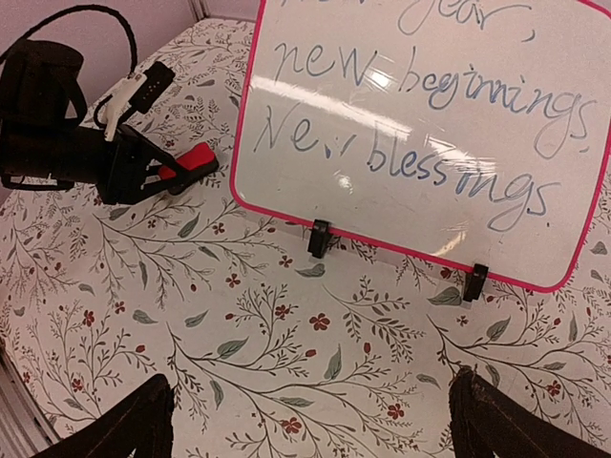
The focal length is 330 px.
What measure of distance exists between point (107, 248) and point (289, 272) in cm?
22.5

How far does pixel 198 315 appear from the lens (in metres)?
0.29

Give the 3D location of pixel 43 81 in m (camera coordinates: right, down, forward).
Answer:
(-0.207, -0.114, 0.179)

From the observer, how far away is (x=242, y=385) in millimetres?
258

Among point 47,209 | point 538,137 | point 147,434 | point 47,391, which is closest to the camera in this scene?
point 147,434

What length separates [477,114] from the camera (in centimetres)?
23.1

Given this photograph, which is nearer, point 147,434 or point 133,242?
point 147,434

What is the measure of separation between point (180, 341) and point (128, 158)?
18.0 centimetres

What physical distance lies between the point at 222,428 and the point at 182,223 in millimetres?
218

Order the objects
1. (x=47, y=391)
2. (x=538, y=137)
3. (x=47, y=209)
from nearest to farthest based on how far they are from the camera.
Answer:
(x=538, y=137) → (x=47, y=391) → (x=47, y=209)

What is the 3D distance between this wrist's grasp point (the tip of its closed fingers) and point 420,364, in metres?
0.20

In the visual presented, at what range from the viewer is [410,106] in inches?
9.79

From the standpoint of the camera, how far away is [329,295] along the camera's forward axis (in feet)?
0.96

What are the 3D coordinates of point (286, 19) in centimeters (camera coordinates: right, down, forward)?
(-1.9, -19.4, 26.1)

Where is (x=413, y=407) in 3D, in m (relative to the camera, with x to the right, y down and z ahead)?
(0.090, 0.153, 0.236)

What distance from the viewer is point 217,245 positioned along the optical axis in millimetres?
328

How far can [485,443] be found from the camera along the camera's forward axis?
0.239ft

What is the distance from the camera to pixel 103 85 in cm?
54.6

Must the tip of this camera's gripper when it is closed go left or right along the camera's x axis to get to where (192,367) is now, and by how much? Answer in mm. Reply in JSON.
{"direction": "left", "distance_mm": 107}

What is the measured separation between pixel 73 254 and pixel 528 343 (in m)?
0.52

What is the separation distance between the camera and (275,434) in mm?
235

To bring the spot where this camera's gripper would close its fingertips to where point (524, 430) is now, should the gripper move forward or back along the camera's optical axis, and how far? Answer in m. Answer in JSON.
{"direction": "back", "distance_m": 0.040}

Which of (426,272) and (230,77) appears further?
(230,77)

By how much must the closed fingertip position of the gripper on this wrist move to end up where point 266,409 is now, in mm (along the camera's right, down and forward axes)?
(-36, 104, 153)

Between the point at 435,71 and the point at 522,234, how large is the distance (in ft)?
0.52

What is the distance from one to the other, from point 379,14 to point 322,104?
3.84 inches
